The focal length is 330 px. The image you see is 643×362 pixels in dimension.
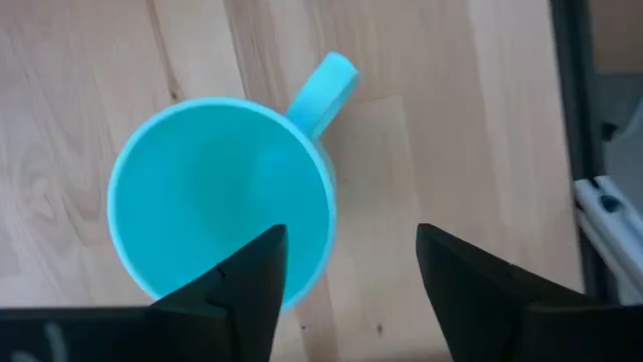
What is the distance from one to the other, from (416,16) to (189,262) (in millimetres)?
182

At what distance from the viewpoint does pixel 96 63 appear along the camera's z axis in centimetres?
20.4

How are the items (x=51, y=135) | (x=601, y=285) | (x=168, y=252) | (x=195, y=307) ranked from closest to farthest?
1. (x=195, y=307)
2. (x=168, y=252)
3. (x=601, y=285)
4. (x=51, y=135)

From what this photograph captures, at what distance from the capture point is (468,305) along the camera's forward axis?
75 millimetres

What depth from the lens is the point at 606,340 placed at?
0.142 ft

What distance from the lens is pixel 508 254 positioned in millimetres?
208

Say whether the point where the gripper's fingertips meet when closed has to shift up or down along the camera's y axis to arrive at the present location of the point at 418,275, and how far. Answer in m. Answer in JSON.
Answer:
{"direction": "down", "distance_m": 0.041}

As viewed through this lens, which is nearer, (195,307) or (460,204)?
(195,307)

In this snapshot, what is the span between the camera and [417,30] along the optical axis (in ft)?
0.628

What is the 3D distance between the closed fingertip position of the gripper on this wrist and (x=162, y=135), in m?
0.086

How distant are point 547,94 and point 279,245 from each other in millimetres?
192

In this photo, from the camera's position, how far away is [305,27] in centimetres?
19.5

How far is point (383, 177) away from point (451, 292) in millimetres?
126

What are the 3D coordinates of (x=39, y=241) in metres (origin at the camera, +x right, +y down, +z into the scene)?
(-0.199, 0.040, 0.225)

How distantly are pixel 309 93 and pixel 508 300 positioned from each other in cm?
9.5

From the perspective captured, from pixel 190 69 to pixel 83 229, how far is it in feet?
0.435

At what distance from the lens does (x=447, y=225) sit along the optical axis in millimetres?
207

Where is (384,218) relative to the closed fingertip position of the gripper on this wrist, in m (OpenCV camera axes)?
(0.028, 0.003, 0.099)

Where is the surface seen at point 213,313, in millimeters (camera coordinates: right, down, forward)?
(-18, 21, 52)

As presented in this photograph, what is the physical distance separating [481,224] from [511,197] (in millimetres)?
25

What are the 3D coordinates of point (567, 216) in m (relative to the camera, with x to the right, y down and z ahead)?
(0.152, 0.021, 0.201)

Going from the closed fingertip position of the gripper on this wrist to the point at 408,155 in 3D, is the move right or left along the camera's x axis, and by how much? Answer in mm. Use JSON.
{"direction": "right", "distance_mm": 42}

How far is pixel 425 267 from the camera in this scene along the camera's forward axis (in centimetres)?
9.8

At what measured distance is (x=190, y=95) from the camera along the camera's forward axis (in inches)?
8.04

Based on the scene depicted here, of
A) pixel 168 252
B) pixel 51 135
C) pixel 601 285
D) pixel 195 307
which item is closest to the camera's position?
pixel 195 307

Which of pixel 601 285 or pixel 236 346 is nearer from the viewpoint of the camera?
pixel 236 346

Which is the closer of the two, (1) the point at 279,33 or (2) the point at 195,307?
(2) the point at 195,307
